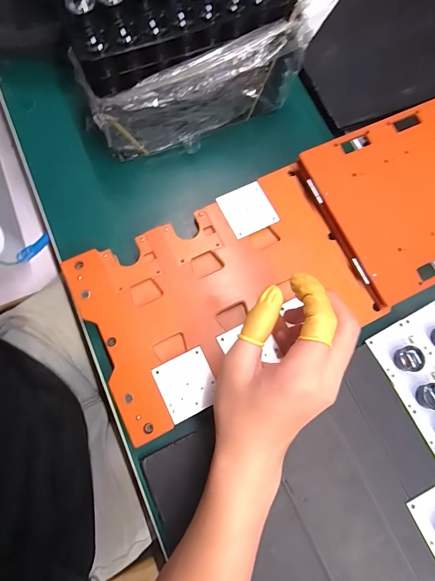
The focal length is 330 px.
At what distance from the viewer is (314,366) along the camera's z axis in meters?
0.19

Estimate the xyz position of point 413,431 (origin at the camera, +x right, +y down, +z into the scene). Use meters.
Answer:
(0.174, 0.125, 0.294)

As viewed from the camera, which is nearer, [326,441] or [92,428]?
[326,441]

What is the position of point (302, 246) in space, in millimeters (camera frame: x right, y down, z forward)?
(79, -41, 310)

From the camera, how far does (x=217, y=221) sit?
0.31 meters

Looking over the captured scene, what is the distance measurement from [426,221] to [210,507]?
296 mm

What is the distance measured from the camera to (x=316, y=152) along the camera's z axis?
1.019 ft

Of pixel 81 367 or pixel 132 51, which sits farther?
pixel 81 367

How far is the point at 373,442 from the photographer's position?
28.9 centimetres

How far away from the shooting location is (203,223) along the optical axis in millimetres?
313

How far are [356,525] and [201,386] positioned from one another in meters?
0.17

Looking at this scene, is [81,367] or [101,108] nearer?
[101,108]

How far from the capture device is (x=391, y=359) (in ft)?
1.02

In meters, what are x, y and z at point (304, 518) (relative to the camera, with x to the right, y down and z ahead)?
(0.071, 0.185, 0.269)

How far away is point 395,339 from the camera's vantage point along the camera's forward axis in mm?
315

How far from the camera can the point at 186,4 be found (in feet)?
0.87

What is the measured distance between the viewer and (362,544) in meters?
0.27

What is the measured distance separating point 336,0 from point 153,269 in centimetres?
41.2

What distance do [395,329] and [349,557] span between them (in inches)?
7.67

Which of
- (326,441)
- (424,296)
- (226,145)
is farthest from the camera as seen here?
(226,145)

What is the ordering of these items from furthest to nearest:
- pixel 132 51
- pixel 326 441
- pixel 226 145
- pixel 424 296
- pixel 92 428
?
pixel 92 428, pixel 226 145, pixel 424 296, pixel 326 441, pixel 132 51

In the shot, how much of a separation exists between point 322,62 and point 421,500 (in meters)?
0.46

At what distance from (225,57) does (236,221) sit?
14.2 centimetres
